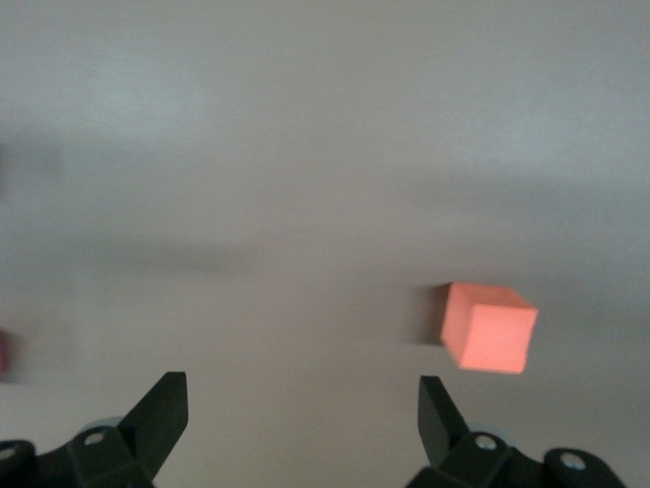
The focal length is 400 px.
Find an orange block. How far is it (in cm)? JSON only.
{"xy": [489, 324], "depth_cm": 34.5}
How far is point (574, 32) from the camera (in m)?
0.340
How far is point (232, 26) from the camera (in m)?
0.339
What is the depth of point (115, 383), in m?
0.428
